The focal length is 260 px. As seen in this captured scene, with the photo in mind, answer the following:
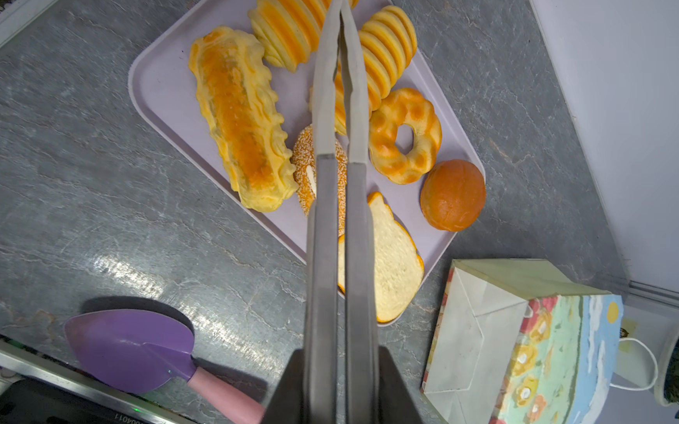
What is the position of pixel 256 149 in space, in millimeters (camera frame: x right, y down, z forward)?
(-69, -48, 219)

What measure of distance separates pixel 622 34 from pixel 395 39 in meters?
0.408

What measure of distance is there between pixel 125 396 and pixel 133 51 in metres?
0.292

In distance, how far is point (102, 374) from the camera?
223 millimetres

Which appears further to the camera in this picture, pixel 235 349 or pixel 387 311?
pixel 387 311

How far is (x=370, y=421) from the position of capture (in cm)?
6.2

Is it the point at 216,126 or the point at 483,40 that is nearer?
the point at 216,126

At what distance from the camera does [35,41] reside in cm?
19.3

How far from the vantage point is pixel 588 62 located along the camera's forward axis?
0.458 metres

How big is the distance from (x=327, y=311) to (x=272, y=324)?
254 millimetres

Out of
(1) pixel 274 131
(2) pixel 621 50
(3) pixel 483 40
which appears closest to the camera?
(1) pixel 274 131

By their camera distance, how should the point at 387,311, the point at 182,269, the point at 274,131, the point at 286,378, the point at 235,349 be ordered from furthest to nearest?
1. the point at 387,311
2. the point at 235,349
3. the point at 182,269
4. the point at 274,131
5. the point at 286,378

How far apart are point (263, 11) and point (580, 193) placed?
66.8cm

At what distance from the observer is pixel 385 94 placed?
288 millimetres

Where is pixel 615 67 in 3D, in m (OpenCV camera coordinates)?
(0.454, -0.223, 0.443)

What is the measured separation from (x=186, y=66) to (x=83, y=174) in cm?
12.0

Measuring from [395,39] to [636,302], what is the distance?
0.952 metres

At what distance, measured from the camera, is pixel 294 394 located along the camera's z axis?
0.070m

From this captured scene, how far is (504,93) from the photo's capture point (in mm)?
419

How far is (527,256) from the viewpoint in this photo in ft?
1.629

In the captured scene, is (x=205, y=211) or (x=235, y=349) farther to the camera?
(x=235, y=349)

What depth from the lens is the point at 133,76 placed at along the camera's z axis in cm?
20.8

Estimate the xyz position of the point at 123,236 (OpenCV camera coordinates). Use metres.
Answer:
(-0.191, 0.020, 0.228)
